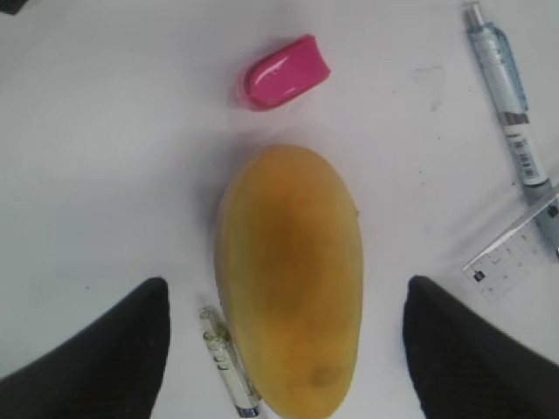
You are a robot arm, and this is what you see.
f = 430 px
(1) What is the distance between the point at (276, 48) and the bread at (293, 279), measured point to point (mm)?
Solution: 105 mm
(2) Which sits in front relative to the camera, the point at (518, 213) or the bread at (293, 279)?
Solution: The bread at (293, 279)
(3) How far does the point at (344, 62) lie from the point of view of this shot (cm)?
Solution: 20.0 cm
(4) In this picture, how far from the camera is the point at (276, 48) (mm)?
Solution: 195 mm
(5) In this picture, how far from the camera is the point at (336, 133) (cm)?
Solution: 20.7 cm
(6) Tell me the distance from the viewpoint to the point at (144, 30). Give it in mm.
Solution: 186 mm
